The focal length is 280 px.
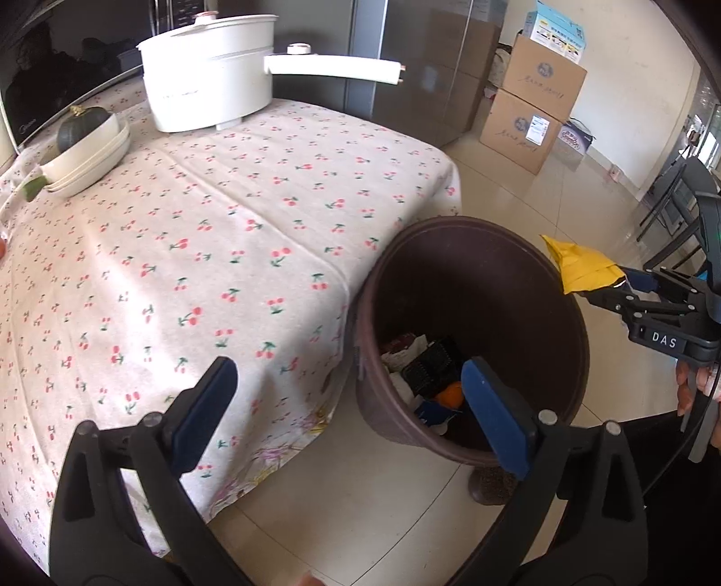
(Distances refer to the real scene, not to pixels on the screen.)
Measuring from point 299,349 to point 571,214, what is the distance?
1.256 meters

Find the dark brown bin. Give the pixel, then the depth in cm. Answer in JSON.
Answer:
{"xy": [451, 280], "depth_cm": 36.0}

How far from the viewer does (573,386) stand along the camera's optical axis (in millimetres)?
198

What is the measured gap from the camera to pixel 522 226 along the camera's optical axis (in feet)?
2.487

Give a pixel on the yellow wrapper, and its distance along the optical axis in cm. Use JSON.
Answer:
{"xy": [581, 266], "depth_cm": 16.1}

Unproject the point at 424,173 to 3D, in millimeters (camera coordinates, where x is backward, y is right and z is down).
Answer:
(-285, 85, -123)

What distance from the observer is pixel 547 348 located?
0.904 feet

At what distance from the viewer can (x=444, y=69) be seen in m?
0.551

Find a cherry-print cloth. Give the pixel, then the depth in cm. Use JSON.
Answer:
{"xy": [203, 235], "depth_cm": 20.7}

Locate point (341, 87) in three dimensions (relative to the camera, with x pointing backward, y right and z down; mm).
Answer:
(-466, -14, -402)

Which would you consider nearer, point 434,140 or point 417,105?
point 417,105

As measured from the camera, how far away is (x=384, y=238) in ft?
0.731

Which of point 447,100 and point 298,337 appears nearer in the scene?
point 298,337

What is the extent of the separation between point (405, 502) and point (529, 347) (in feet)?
1.042

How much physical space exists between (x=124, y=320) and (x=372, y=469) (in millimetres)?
410

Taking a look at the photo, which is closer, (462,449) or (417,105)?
(462,449)

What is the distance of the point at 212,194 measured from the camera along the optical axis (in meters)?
0.240

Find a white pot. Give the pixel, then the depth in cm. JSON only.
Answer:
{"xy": [212, 86], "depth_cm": 27.7}

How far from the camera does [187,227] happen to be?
212 millimetres

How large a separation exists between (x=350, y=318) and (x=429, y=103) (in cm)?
67.3

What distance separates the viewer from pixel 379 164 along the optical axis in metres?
0.289
